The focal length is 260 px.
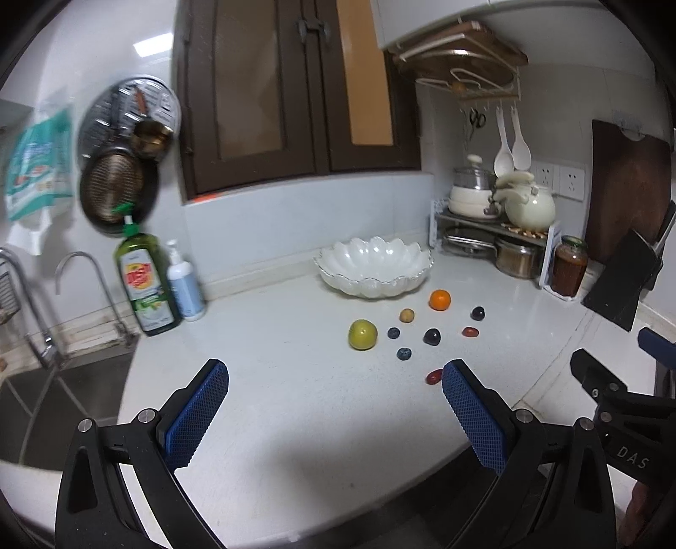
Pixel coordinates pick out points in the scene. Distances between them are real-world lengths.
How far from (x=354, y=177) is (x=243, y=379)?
577 millimetres

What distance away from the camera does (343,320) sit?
1.646ft

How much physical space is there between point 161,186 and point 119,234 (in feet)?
0.511

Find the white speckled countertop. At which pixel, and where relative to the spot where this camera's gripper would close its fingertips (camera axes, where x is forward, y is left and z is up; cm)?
(296, 401), offset (19.9, 5.3, -12.4)

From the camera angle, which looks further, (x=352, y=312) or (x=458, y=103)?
(x=458, y=103)

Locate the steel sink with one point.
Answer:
(38, 406)

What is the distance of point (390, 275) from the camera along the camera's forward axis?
0.655m

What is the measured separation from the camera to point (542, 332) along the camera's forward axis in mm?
385

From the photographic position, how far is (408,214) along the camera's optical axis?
2.639 ft

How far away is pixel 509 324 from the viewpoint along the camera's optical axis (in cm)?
42.7

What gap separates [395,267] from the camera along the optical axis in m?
0.680

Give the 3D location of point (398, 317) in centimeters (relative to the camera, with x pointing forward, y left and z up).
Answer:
(49.4, -12.3, -6.1)

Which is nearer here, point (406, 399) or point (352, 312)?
point (406, 399)

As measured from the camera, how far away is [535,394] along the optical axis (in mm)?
270

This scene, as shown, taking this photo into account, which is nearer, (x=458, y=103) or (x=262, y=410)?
(x=262, y=410)

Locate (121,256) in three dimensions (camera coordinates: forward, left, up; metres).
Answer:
(0.393, 0.434, 0.060)

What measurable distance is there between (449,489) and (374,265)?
577mm

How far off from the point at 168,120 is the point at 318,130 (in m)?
0.410

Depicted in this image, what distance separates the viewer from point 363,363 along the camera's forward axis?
39.0 centimetres
